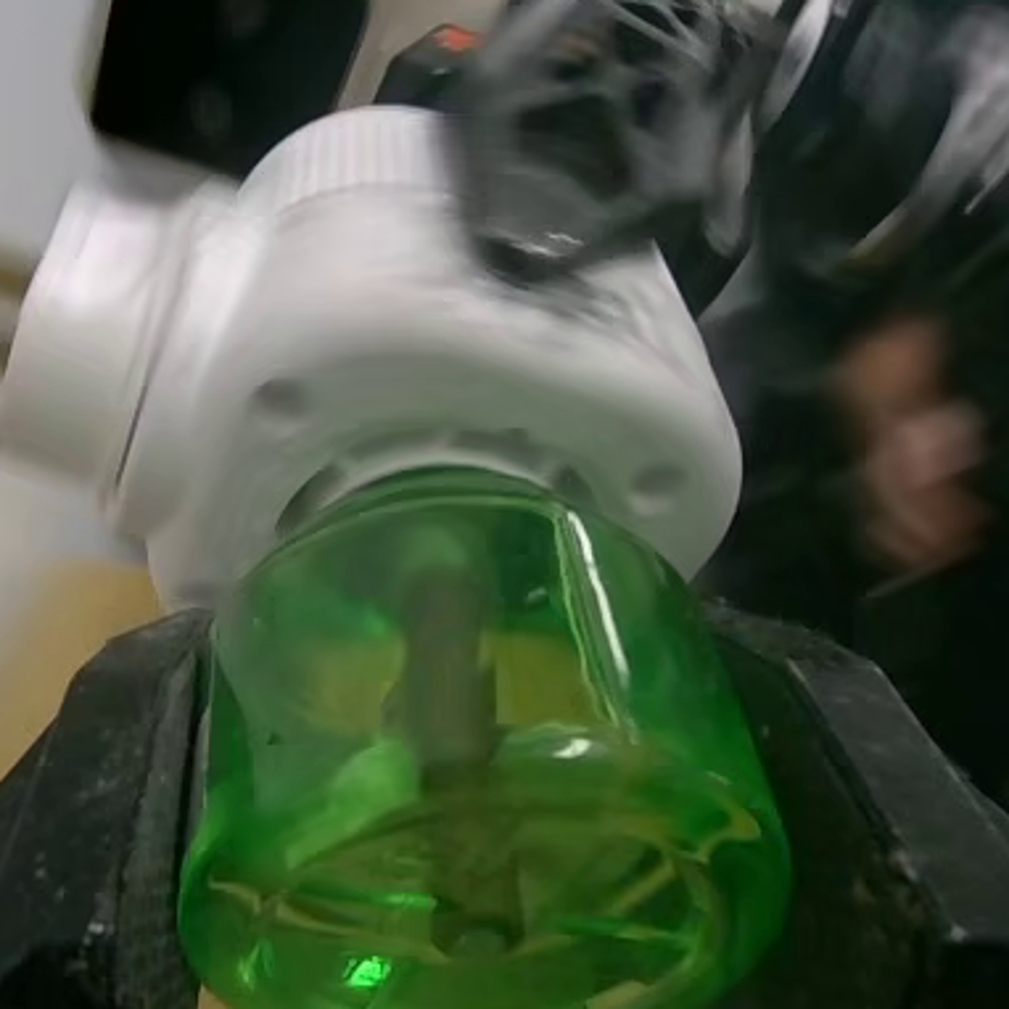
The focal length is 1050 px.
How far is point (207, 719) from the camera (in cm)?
7.6
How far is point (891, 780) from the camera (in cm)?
6.5
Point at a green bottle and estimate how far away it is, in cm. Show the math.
Location: (492, 838)
Endpoints: (211, 738), (774, 809)
Span in the image = √((774 - 211)² + (809 - 738)²) = 567 px
Physical span ≈ 3.8 cm
Depth = focal length · physical span / span in the image = 1050 · 3.8 / 567 = 7.0 cm
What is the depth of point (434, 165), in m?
0.104
